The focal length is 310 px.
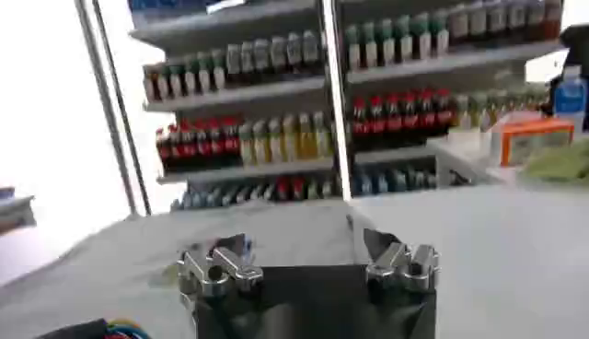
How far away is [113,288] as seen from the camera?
1.226 ft

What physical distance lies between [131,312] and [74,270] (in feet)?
0.557

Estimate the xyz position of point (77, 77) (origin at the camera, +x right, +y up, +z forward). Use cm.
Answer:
(-157.2, 69.5, 215.0)

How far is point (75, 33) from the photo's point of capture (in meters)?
2.078

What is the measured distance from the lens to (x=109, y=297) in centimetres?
35.9

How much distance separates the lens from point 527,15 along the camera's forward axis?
1.124 meters

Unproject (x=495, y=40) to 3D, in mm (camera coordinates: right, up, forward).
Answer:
(755, 516, 1152)

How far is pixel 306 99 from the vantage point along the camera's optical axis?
4.463ft

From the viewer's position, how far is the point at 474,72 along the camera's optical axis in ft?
4.076

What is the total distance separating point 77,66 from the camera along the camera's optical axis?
2.130m

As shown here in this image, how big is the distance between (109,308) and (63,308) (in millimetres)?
61

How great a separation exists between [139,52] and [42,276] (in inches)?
78.97

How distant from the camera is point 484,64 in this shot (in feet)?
4.037
